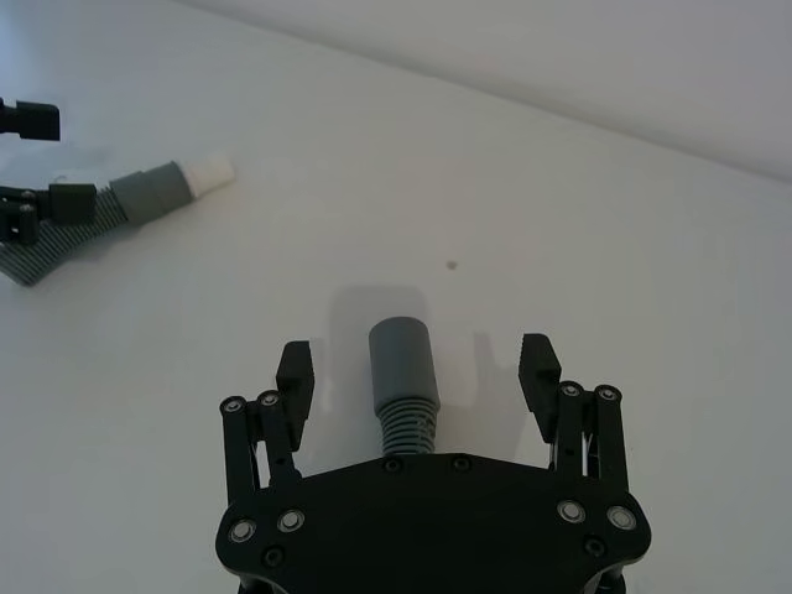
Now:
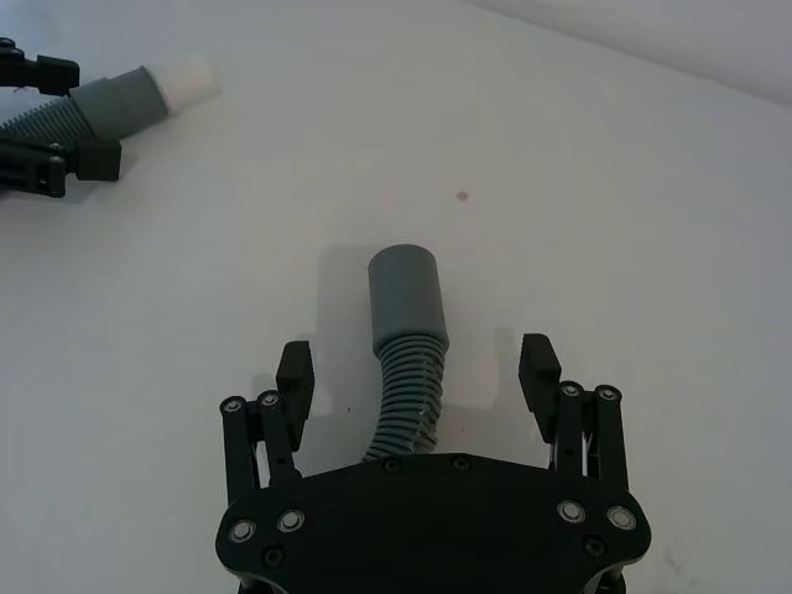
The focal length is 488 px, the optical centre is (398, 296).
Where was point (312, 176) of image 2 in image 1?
[317, 250]
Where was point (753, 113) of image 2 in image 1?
[705, 181]
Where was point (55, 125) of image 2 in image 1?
[97, 214]
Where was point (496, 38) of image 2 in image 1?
[477, 120]
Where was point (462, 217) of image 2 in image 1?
[449, 283]
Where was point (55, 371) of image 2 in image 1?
[96, 430]
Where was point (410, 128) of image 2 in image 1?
[402, 204]
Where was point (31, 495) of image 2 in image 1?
[77, 541]
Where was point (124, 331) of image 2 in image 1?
[156, 392]
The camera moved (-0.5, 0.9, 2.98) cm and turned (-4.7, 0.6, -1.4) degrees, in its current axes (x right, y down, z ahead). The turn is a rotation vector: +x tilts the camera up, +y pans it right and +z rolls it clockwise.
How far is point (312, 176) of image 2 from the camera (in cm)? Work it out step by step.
Match in image 1: (317, 250)
Lens distortion: small
Corrected for the turn = (317, 250) rotated by (4.7, -0.6, 1.4) degrees = (312, 207)
Shift in y = 207 - 176 = 31 px
Pixels from centre = 207 - 296 = -89 px
Depth = (focal length * move down - pixels from centre * move ahead) / shift = (488 * 0.9 - (-89) * 2.98) / 31 = (439.2 - (-265.22)) / 31 = 704.42 / 31 = 22.7 cm
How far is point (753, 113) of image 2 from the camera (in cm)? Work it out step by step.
Match in image 1: (705, 181)
Lens distortion: small
Corrected for the turn = (705, 181) rotated by (4.7, -0.6, 1.4) degrees = (708, 146)
Shift in x = 708 - 753 = -45 px
Pixels from centre = 708 - 398 = 310 px
Depth = (focal length * move right - pixels from centre * move ahead) / shift = (488 * (-0.5) - 310 * 2.98) / (-45) = (-244 - 923.8) / (-45) = -1167.8 / (-45) = 26.0 cm
